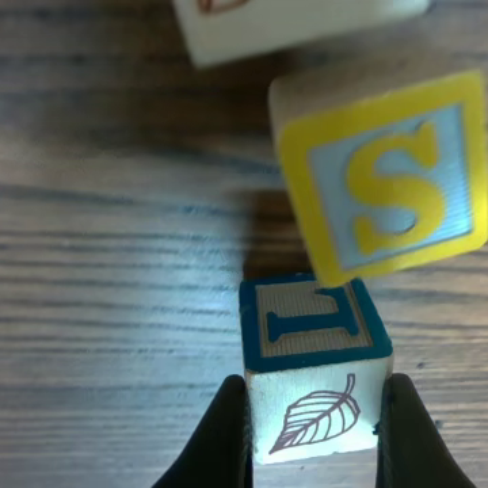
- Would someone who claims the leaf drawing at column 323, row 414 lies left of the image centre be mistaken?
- Yes.
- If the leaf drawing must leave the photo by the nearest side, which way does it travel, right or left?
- Right.
